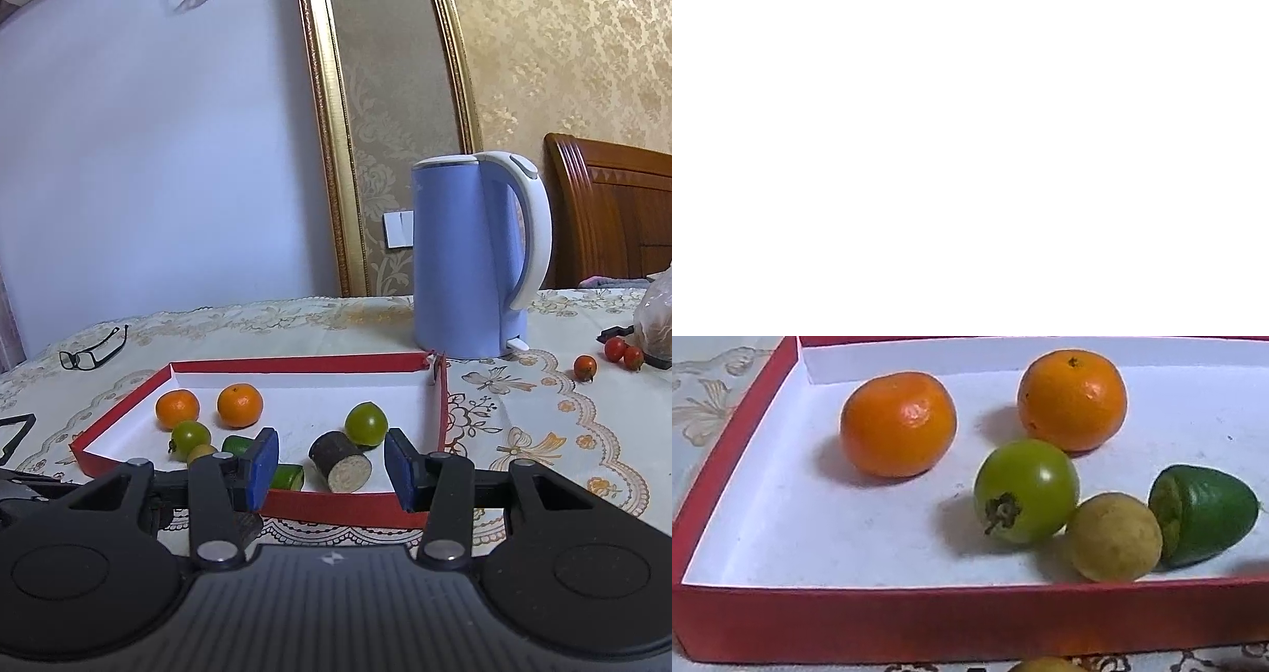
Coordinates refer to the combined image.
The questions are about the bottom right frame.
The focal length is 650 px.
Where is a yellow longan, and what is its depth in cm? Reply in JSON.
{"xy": [1114, 537], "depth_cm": 18.9}
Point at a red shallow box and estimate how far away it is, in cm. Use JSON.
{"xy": [913, 615], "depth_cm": 16.0}
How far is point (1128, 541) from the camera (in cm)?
18.8
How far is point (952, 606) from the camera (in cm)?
15.9
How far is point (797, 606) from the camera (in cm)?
15.4
